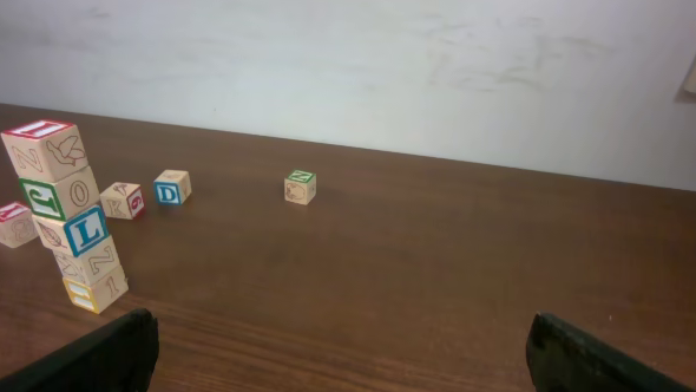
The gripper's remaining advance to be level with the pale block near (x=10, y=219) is 24.4 cm.
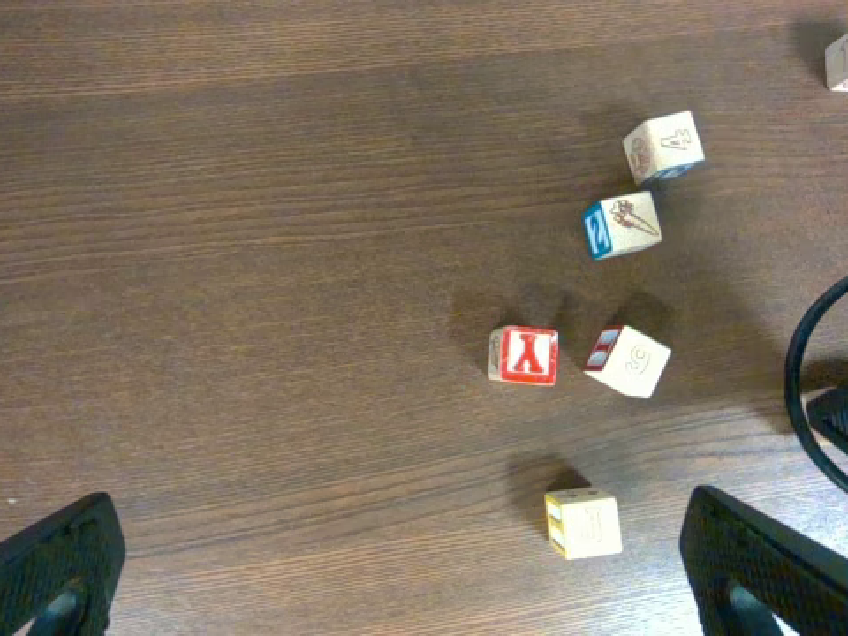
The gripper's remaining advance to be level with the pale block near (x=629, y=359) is 20.4 cm.
